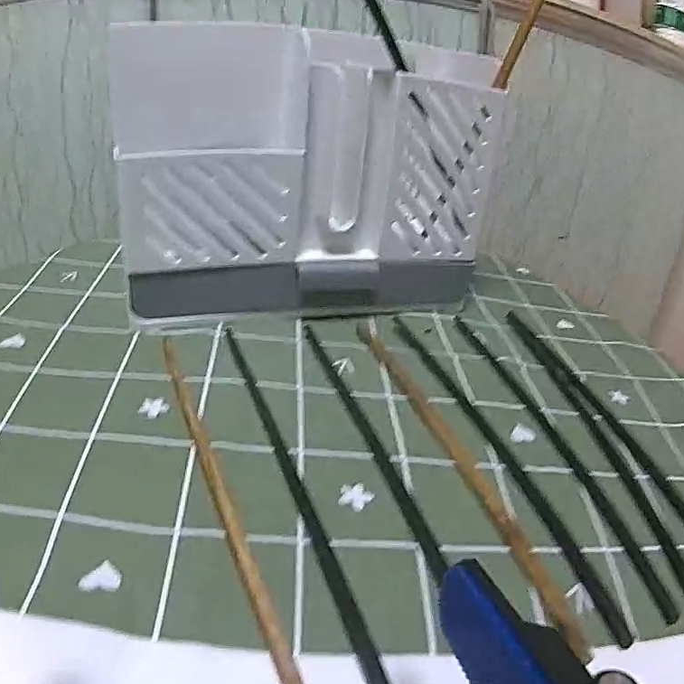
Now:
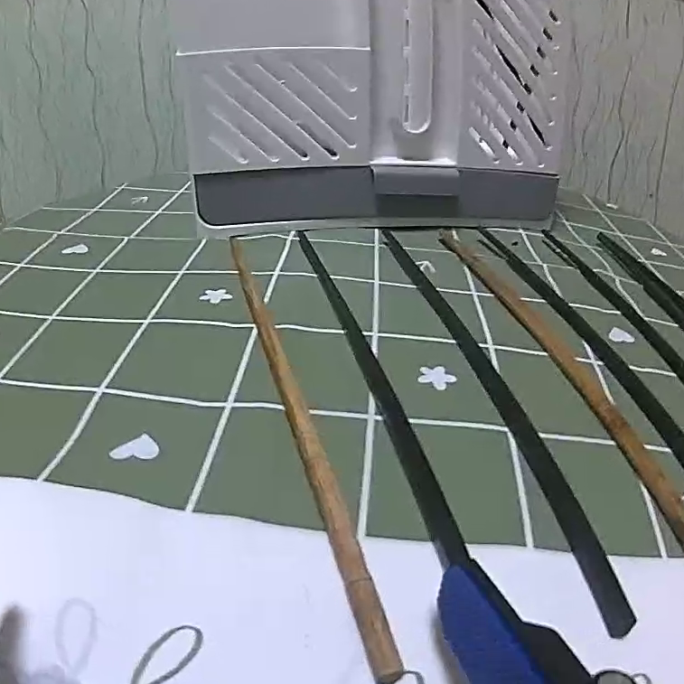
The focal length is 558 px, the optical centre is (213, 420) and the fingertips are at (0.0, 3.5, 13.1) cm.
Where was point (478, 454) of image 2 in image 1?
[391, 572]
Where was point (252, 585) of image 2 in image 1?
out of view
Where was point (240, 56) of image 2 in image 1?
[178, 160]
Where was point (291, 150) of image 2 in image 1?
[222, 249]
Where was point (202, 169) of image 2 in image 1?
[138, 269]
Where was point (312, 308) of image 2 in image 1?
[242, 422]
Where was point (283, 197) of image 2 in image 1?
[212, 293]
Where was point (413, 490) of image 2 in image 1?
[337, 607]
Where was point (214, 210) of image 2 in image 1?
[146, 306]
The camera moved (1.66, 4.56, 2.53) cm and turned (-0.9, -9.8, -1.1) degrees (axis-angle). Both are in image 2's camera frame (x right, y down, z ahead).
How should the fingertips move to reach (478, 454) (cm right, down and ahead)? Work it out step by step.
Same point in image 1: (391, 572)
Lens distortion: too large to triangulate
Depth by eye ≈ 16.1 cm
Right of the camera ≈ 8.3 cm
Down from the camera ≈ 1.1 cm
Offset = (right, down, depth) − fingertips = (8.3, 1.1, 16.1) − (0.0, 3.5, 13.1) = (8.3, -2.4, 3.0) cm
If I closed now, would that point be between the fingertips? no
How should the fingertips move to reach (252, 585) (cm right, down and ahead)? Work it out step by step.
Same point in image 1: out of view, so can't triangulate
Depth by eye ≈ 13.3 cm
Right of the camera ≈ 1.0 cm
Down from the camera ≈ 4.1 cm
Offset = (right, down, depth) − fingertips = (1.0, 4.1, 13.3) − (0.0, 3.5, 13.1) = (1.0, 0.6, 0.2) cm
If I closed now, would that point be between the fingertips? yes
